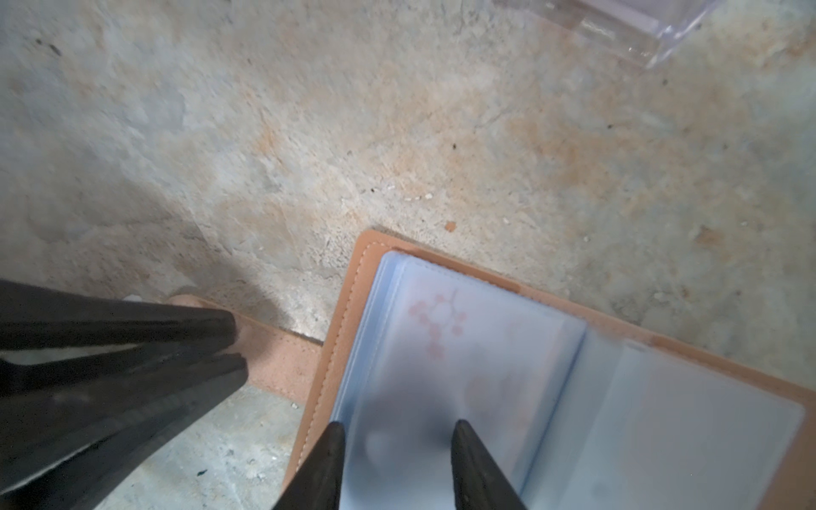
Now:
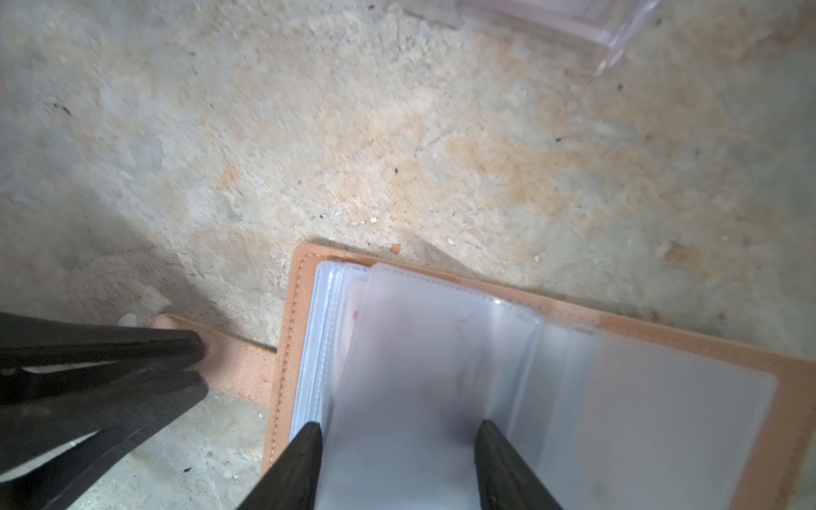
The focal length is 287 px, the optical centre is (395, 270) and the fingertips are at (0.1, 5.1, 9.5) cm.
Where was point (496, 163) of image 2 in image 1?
[552, 145]
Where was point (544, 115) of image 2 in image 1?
[597, 102]
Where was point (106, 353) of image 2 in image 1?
[132, 333]
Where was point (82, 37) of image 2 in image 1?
out of view
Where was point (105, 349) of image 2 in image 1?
[132, 328]
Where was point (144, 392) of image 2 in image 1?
[192, 375]
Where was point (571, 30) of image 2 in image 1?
[629, 21]
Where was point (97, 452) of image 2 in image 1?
[125, 450]
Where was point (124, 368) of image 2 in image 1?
[143, 355]
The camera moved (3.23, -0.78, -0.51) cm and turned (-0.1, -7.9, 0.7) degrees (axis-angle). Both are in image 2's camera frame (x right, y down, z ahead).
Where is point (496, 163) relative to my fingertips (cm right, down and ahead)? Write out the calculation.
Match in image 1: (552, 145)
Lens distortion: small
With the camera's turn undone = (552, 145) rotated by (0.1, 7.9, -0.7) degrees = (606, 131)
Parallax in x = 606 − 496 = 110 px
Pixels from centre = 606 − 395 = 211 px
Depth = (focal length × move right − pixels from centre × move ahead) / parallax = (287 × 3.23 − 211 × (-0.51)) / 110 = (927.01 − (-107.61)) / 110 = 1034.62 / 110 = 9.4 cm
Right of the camera ≈ 3.3 cm
Down from the camera ≈ -3.3 cm
Offset = (right, down, depth) − fingertips = (3.3, -3.3, 9.4) − (0.1, 5.1, 9.5) = (3.2, -8.4, -0.1) cm
Between the fingers? no
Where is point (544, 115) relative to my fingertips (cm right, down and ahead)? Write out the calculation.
Match in image 1: (597, 102)
Lens distortion: small
With the camera's turn undone = (597, 102) rotated by (0.1, 7.9, -0.7) degrees = (661, 78)
Parallax in x = 661 − 544 = 117 px
Pixels from centre = 661 − 395 = 266 px
Depth = (focal length × move right − pixels from centre × move ahead) / parallax = (287 × 3.23 − 266 × (-0.51)) / 117 = (927.01 − (-135.66)) / 117 = 1062.67 / 117 = 9.1 cm
Right of the camera ≈ 4.7 cm
Down from the camera ≈ -4.6 cm
Offset = (right, down, depth) − fingertips = (4.7, -4.6, 9.1) − (0.1, 5.1, 9.5) = (4.6, -9.7, -0.4) cm
Between the fingers? no
